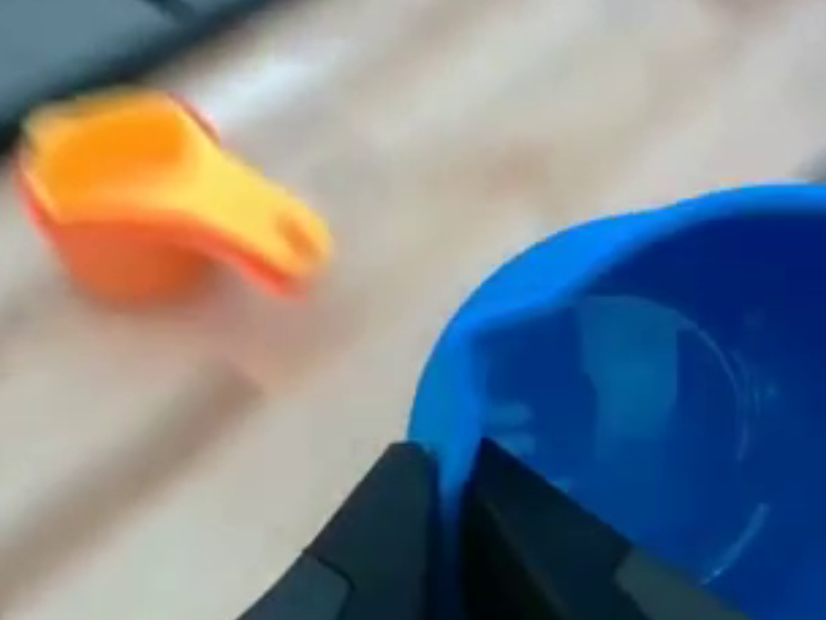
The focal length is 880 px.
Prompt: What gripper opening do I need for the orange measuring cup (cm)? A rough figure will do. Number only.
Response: 10

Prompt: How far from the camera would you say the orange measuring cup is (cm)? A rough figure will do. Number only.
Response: 34

